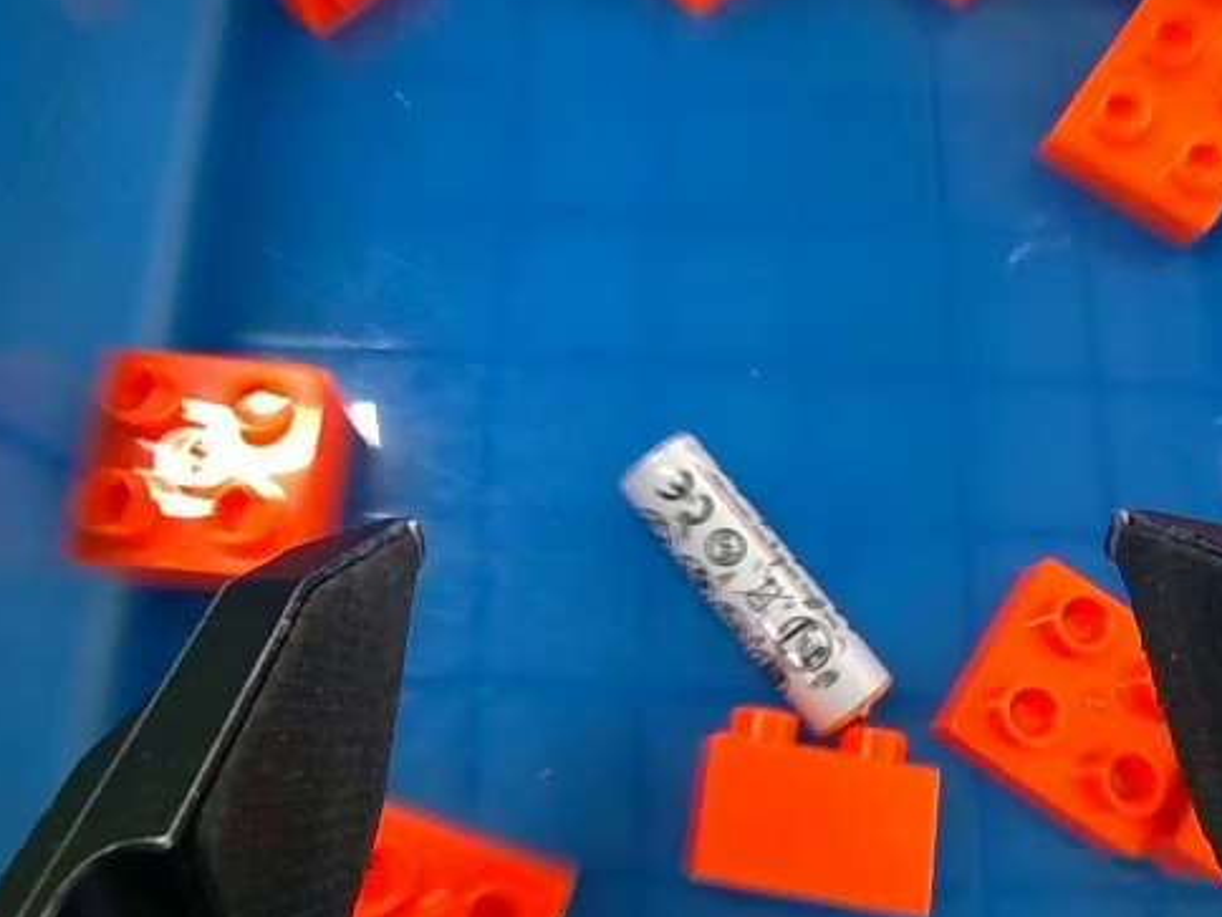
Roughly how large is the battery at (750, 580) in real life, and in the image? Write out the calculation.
True span ≈ 5.0 cm
Opposite edges: (647, 454), (862, 716)
Span in pixels = √((862 − 647)² + (716 − 454)²) = 339 px
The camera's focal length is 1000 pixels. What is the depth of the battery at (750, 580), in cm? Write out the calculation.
Depth = focal length × true span ÷ span in pixels = 1000 × 5.0 ÷ 339 = 14.7 cm
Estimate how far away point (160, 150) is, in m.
0.167
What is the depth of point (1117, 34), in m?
0.186
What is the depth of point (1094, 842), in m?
0.145
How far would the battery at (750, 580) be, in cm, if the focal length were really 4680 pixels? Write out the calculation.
Depth = focal length × true span ÷ span in pixels = 4680 × 5.0 ÷ 339 = 69.0 cm
